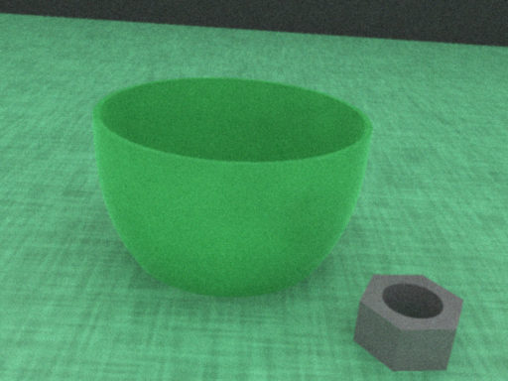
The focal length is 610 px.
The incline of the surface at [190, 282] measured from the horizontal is 62 degrees.
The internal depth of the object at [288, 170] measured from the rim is 6.8 centimeters.
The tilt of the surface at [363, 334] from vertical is 0 degrees.
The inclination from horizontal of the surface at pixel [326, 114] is 89 degrees.
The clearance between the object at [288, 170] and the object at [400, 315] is 2.5 centimeters.
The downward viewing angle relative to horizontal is 25 degrees.
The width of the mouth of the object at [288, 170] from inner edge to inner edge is 12.6 centimeters.
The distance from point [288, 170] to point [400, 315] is 7.2 centimeters.
